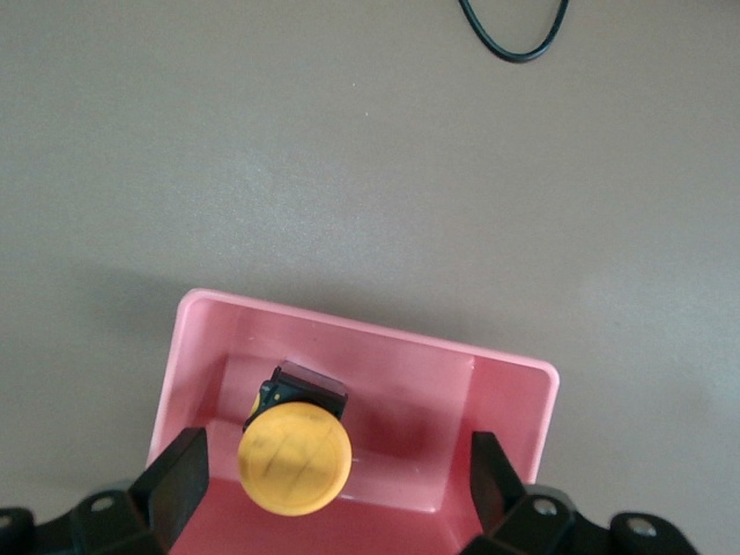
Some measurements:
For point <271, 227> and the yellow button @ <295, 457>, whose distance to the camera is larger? Point <271, 227>
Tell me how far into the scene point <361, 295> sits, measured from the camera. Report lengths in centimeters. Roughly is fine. 23 cm
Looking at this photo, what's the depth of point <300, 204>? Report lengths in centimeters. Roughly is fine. 23 cm
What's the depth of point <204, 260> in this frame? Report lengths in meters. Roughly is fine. 0.22 m
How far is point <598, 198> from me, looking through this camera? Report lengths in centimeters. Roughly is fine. 25 cm
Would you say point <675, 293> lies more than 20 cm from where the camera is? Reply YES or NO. YES
